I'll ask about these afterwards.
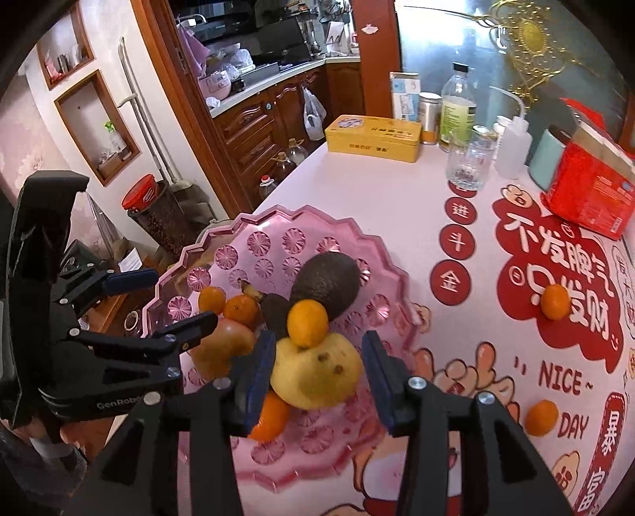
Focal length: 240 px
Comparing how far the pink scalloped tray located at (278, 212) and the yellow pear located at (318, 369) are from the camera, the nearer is the yellow pear.
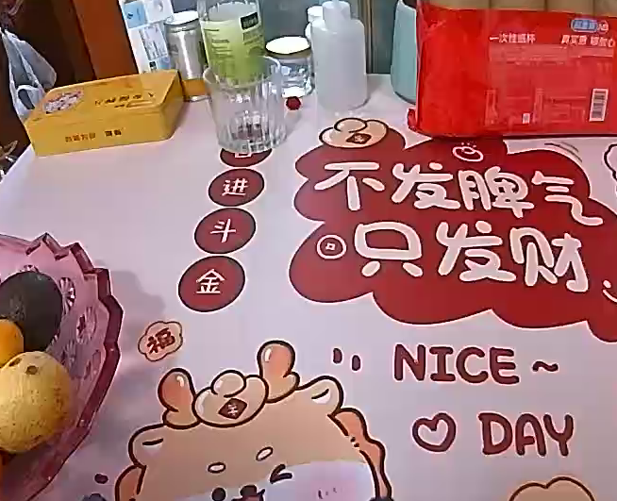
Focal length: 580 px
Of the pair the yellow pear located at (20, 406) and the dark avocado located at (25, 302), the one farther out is the dark avocado.
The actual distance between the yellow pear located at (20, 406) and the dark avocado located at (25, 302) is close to 9 cm.
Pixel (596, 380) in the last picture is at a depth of 38 cm.
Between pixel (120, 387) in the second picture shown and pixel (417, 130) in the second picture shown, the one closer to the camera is pixel (120, 387) in the second picture shown.
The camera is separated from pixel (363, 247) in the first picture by 22 cm.
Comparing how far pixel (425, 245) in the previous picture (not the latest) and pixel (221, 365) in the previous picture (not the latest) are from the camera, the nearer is pixel (221, 365) in the previous picture (not the latest).
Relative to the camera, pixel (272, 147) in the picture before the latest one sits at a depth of 132 cm.
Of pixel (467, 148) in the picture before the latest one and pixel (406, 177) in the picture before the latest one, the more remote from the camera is pixel (406, 177) in the picture before the latest one.
